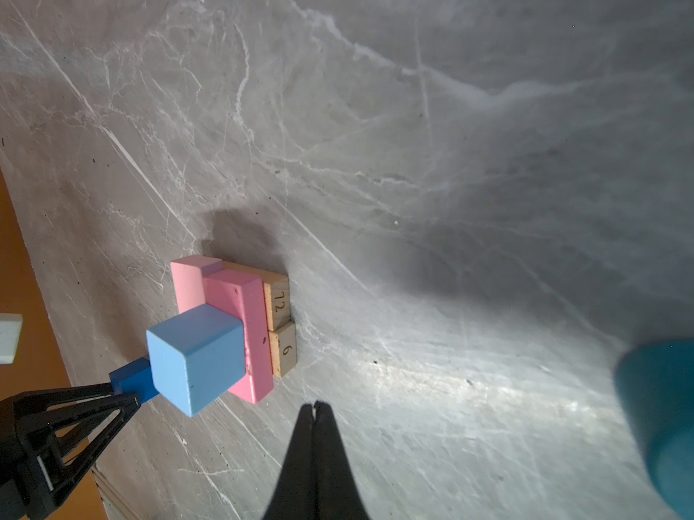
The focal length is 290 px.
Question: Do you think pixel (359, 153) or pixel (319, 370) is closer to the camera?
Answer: Pixel (359, 153) is closer.

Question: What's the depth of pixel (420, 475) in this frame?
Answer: 0.142 m.

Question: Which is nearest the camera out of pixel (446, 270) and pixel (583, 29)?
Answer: pixel (583, 29)

